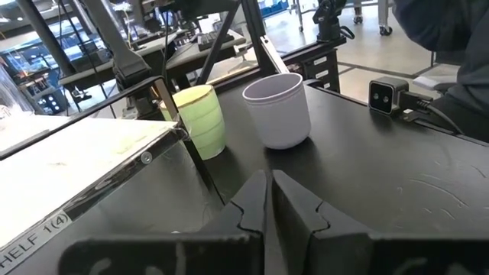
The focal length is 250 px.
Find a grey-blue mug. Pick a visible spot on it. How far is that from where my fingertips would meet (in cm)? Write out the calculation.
Where the fingertips would meet: pixel (269, 183), depth ≈ 11.0 cm
Grey-blue mug: pixel (279, 111), depth ≈ 32.4 cm
Forward = object depth - fingertip depth = 32.4 - 11.0 = 21.4 cm
Right of the fingertips ≈ 3.3 cm
Down from the fingertips ≈ -5.7 cm
Distance = √(forward² + right² + down²) = √(21.4² + 3.3² + (-5.7)²) = 22.4 cm
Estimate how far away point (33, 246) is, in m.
0.113
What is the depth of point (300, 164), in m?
0.325
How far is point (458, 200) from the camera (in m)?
0.215
